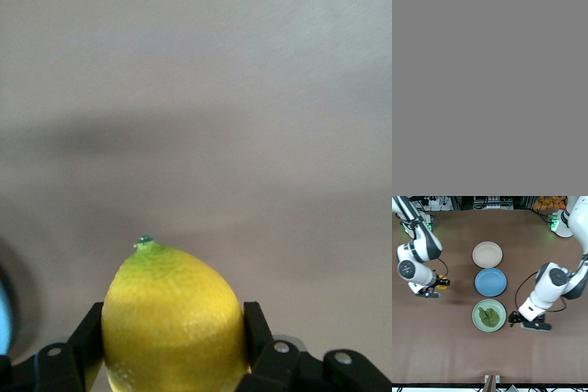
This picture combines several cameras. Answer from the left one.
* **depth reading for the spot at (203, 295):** 13cm
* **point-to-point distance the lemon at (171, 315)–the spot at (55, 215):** 18cm
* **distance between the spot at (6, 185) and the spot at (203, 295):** 21cm
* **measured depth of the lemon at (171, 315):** 12cm
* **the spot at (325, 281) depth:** 27cm
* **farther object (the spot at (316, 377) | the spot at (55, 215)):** The spot at (55, 215)
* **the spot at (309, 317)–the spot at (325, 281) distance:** 4cm
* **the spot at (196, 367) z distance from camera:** 12cm
